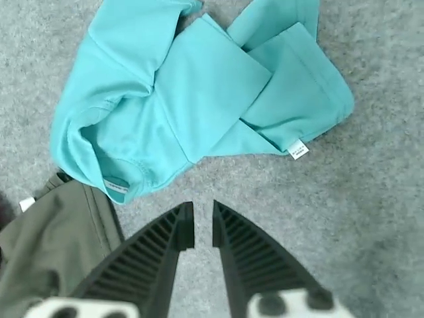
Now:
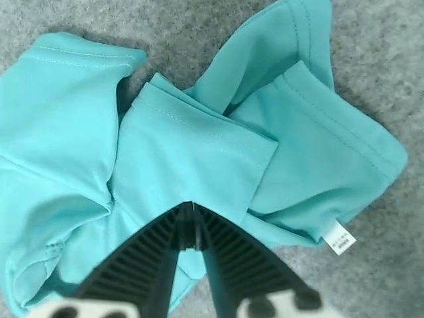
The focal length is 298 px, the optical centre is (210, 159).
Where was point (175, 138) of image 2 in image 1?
[206, 56]
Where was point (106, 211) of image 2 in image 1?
[148, 92]
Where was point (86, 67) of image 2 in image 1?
[163, 0]
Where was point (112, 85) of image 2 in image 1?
[176, 13]
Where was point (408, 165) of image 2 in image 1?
[355, 115]
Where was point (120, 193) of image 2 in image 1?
[159, 85]
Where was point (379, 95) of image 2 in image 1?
[344, 64]
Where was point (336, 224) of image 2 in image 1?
[298, 141]
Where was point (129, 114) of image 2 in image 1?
[181, 34]
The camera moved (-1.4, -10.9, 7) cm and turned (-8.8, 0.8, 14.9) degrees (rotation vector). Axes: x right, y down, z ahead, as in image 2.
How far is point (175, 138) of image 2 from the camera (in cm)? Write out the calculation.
Match in image 1: (206, 56)
Lens distortion: small
Corrected for the turn = (206, 56) rotated by (8.8, -0.8, -14.9) degrees = (167, 7)
Parallax in y = 7 - 138 = -131 px
Pixels from centre = 7 - 159 = -152 px
Depth = (focal length * move down - pixels from centre * move ahead) / parallax = (298 * (-10.9) - (-152) * 7) / (-131) = (-3248.2 - (-1064)) / (-131) = -2184.2 / (-131) = 16.7 cm
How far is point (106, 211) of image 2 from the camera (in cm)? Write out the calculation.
Match in image 1: (148, 92)
Lens distortion: small
Corrected for the turn = (148, 92) rotated by (8.8, -0.8, -14.9) degrees = (119, 62)
Parallax in y = 62 - 211 = -149 px
Pixels from centre = 62 - 159 = -97 px
Depth = (focal length * move down - pixels from centre * move ahead) / parallax = (298 * (-10.9) - (-97) * 7) / (-149) = (-3248.2 - (-679)) / (-149) = -2569.2 / (-149) = 17.2 cm
